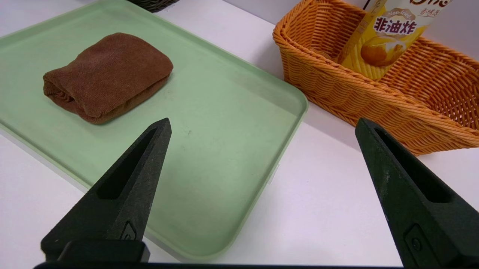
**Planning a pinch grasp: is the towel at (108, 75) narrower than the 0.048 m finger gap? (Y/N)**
N.

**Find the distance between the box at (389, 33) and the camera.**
0.279 m.

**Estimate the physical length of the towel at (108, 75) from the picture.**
0.128 m.

